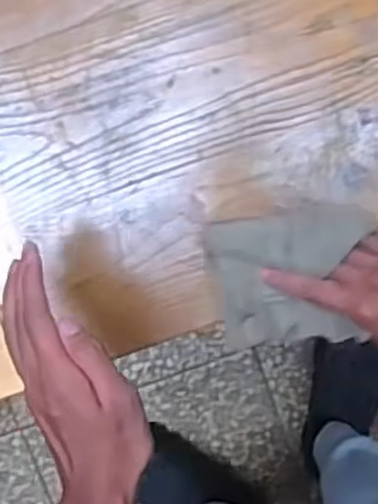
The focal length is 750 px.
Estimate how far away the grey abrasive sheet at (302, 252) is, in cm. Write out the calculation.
Edges: (203, 232), (375, 231)
True size: about 14.5 cm
Apparent size = sqrt((375 - 203)^2 + (232 - 231)^2) = 172 px
Distance from the camera = focal length * true size / apparent size = 750 * 14.5 / 172 = 63.2 cm
